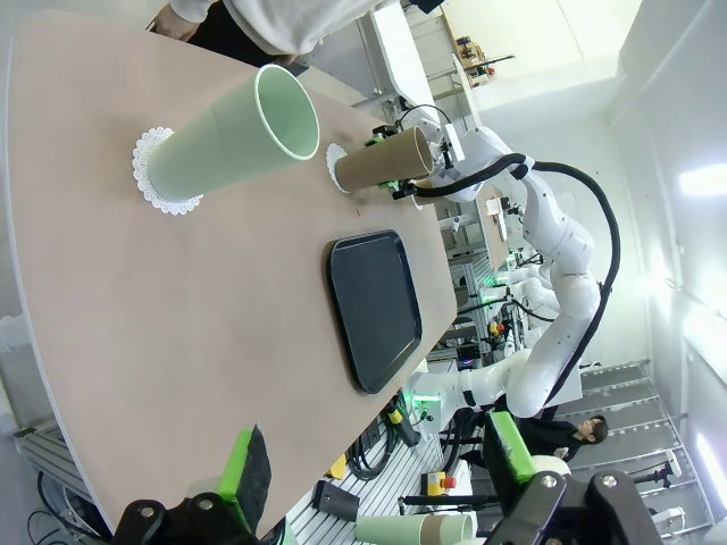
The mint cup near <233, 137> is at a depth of 11.8 in.
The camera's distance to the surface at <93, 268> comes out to 11.6 in.
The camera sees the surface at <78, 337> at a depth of 10.6 in.
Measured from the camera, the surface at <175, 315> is 14.5 in away.
